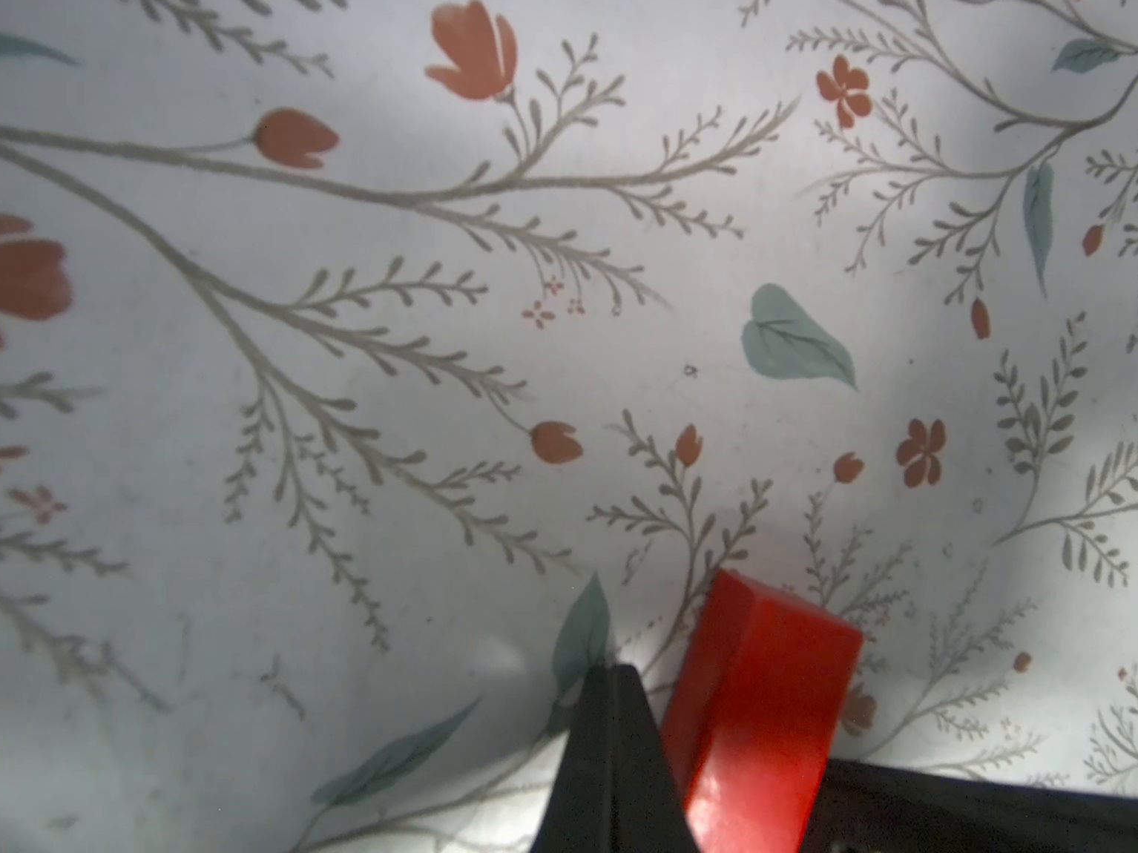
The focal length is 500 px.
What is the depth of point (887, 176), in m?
0.116
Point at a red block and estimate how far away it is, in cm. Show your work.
Pixel: (764, 681)
Edge pixels: (672, 697), (829, 748)
Size in the image = √((829 − 672)² + (748 − 697)²) = 165 px
Real size ≈ 3.0 cm
Depth = focal length × real size ÷ size in the image = 500 × 3.0 ÷ 165 = 9.1 cm
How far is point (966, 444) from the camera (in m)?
0.128
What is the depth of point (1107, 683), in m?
0.151
